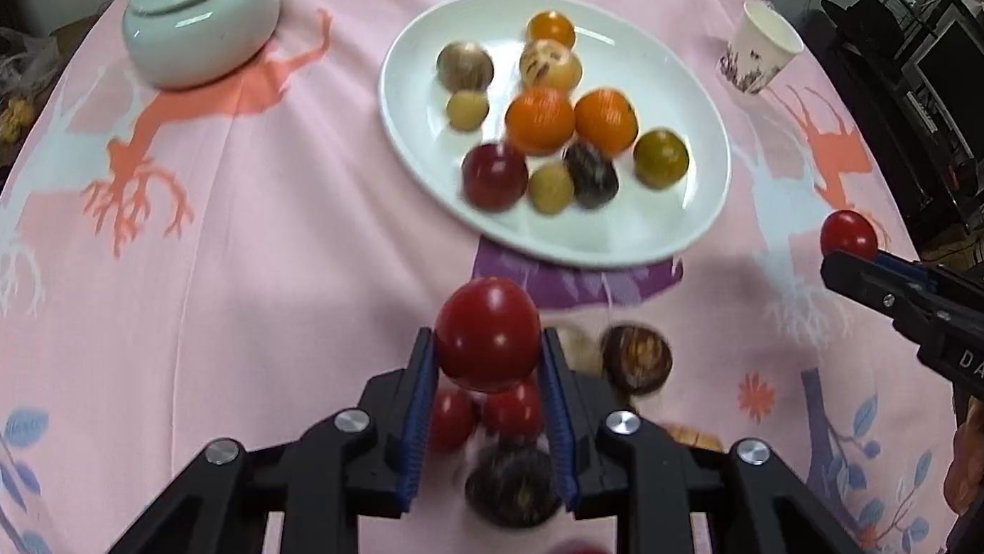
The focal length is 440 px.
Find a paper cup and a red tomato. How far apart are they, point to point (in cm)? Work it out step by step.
Paper cup: pixel (763, 44), depth ≈ 31.2 cm
Red tomato: pixel (487, 330), depth ≈ 11.0 cm
Difference across the image ≈ 31.7 cm
Depth difference = 31.2 − 11.0 = 20.2 cm
Total distance = √(difference across the image² + depth difference²) = √(31.7² + 20.2²) = 37.6 cm
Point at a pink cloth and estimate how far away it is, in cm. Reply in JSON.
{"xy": [210, 262], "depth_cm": 21.6}
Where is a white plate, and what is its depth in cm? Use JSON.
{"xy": [641, 227], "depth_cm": 27.1}
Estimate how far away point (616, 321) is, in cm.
24.5
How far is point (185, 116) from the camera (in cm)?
26.0
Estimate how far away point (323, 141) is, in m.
0.262
